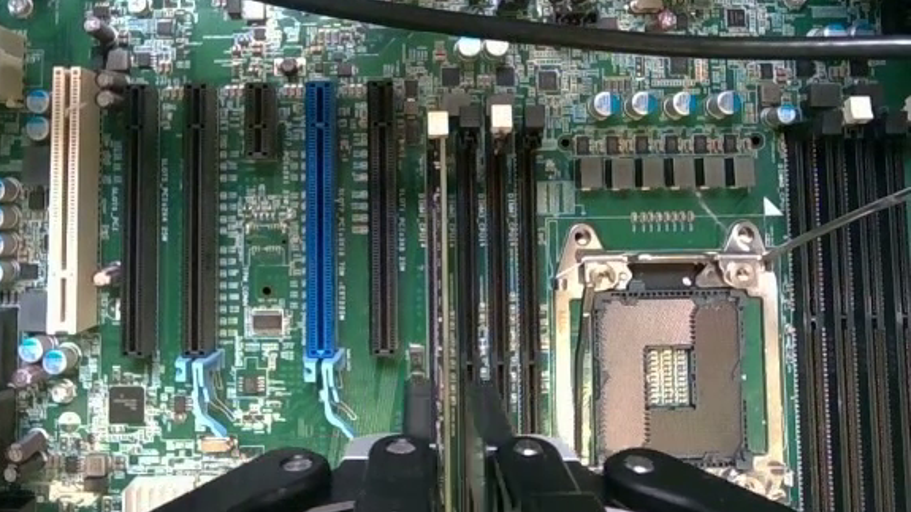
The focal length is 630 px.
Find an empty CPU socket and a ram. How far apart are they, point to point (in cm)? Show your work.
Empty CPU socket: at (674, 357), depth ≈ 20.9 cm
Ram: at (436, 271), depth ≈ 21.0 cm
Gap in the image plane ≈ 8.5 cm
Depth gap = 21.0 - 20.9 = 0.1 cm
Straight-line distance = √(gap in the image plane² + depth gap²) = √(8.5² + 0.1²) = 8.5 cm
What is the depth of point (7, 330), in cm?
20.4
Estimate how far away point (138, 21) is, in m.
0.217
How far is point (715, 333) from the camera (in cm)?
20.8
